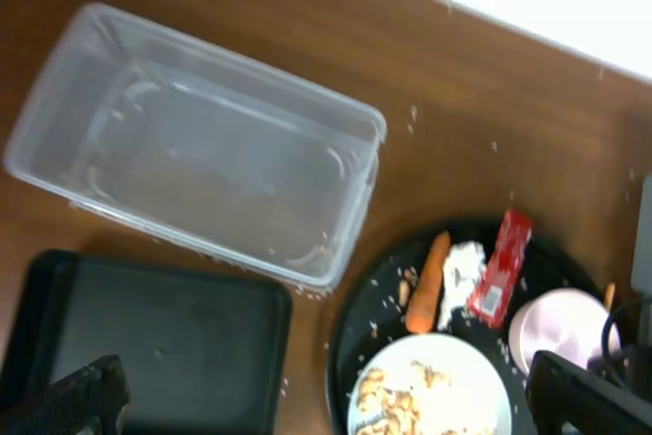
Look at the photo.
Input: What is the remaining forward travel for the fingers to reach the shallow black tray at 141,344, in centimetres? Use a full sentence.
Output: The approach-axis offset between the TCP and the shallow black tray at 141,344 is 27 centimetres.
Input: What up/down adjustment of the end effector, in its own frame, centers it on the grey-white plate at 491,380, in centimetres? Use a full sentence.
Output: The TCP, moving up or down in gripper coordinates to center on the grey-white plate at 491,380, needs to go 29 centimetres down.
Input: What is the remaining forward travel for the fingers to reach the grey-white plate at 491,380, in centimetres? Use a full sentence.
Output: The approach-axis offset between the TCP and the grey-white plate at 491,380 is 28 centimetres.
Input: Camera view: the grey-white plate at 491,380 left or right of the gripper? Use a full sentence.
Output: With respect to the fingers, the grey-white plate at 491,380 is located on the right.
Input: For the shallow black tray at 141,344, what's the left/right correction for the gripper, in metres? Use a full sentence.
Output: The lateral move that lines the hand up with the shallow black tray at 141,344 is 0.20 metres to the left.
